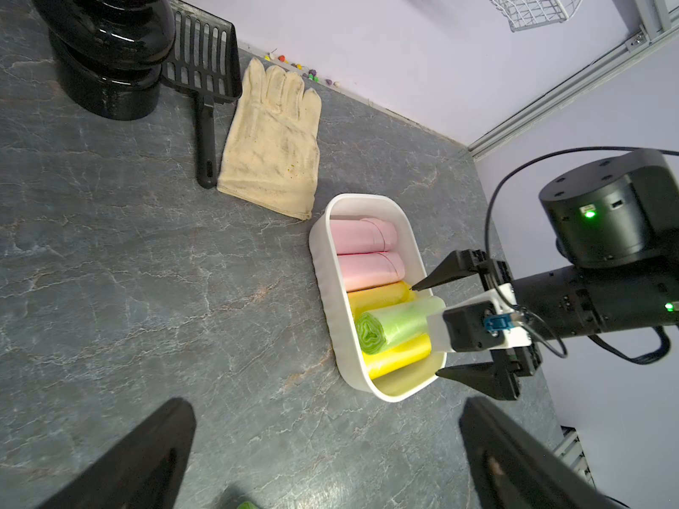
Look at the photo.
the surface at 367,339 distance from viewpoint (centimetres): 34.6
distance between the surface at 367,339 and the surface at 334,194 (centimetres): 22.2
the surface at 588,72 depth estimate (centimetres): 69.7
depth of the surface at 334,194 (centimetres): 46.1
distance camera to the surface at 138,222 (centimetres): 27.8
